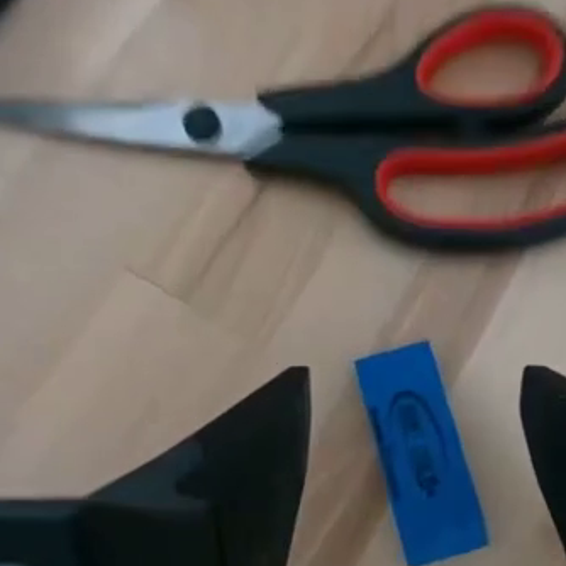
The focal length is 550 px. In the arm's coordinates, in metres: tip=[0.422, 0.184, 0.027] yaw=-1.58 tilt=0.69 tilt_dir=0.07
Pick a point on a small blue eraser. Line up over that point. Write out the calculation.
Small blue eraser: pixel (422, 455)
Spot straight below the gripper: (412, 401)
Error right in the picture ≈ 0.002 m
Error up in the picture ≈ -0.012 m
Picture right, in the arm's axes = (cos(yaw), sin(yaw)) = (cos(-1.58), sin(-1.58)) = (-0.009, -1.000)
Picture up, in the arm's axes = (-sin(yaw), cos(yaw)) = (1.000, -0.009)
Move = error right × picture right + error up × picture up = 0.002 × (-0.009, -1.000) + (-0.012) × (1.000, -0.009) = (-0.012, -0.002) m
Target = tip + move = (0.422, 0.184) + (-0.012, -0.002) = (0.410, 0.182) m
Distance to move = √((-0.012)² + (-0.002)²) = 0.012 m
Lined up before the move (within 0.02 m)? 0.012 < 0.02, so yes
